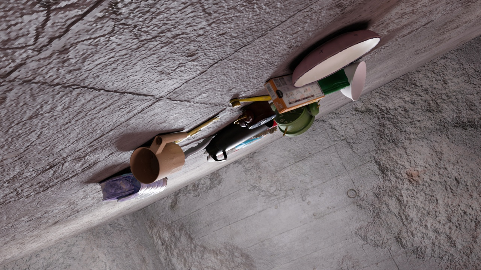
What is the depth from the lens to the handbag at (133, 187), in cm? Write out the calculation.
Edge pixels: (101, 190), (167, 181)
Physical span parallel to the image plane: about 19.5 cm
Span in pixels = sqrt((167 - 101)^2 + (190 - 181)^2) = 67 px
Focal length: about 340 px
Depth = focal length * physical span / span in pixels = 340 * 19.5 / 67 = 99.0 cm
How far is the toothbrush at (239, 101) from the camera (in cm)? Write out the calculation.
Edge pixels: (230, 103), (269, 95)
Physical span parallel to the image plane: about 9.5 cm
Span in pixels = sqrt((269 - 230)^2 + (103 - 95)^2) = 40 px
Depth = focal length * physical span / span in pixels = 340 * 9.5 / 40 = 80.8 cm
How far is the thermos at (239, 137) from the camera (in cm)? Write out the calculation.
Edge pixels: (212, 160), (272, 119)
Physical span parallel to the image plane: about 22.5 cm
Span in pixels = sqrt((272 - 212)^2 + (160 - 119)^2) = 73 px
Depth = focal length * physical span / span in pixels = 340 * 22.5 / 73 = 104.8 cm
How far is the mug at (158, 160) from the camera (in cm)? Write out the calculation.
Edge pixels: (129, 163), (187, 134)
Physical span parallel to the image plane: about 15.0 cm
Span in pixels = sqrt((187 - 129)^2 + (163 - 134)^2) = 65 px
Depth = focal length * physical span / span in pixels = 340 * 15.0 / 65 = 78.5 cm
